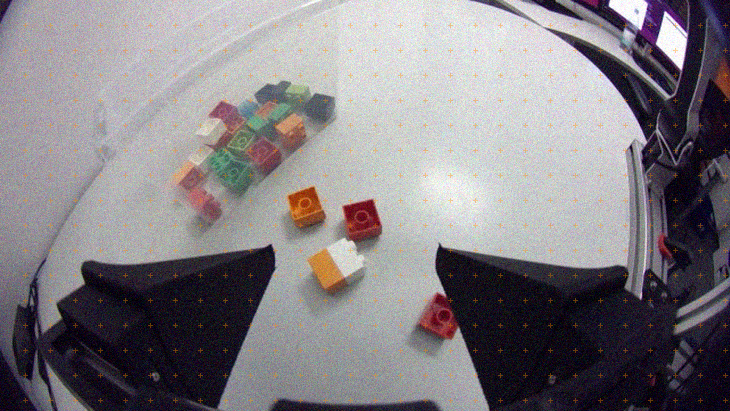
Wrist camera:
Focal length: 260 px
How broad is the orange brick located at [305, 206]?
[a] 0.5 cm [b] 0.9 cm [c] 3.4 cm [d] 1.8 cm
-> c
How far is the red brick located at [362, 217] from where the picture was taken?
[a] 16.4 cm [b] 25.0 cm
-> b
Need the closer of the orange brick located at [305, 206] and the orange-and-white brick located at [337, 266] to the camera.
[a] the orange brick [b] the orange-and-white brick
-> b
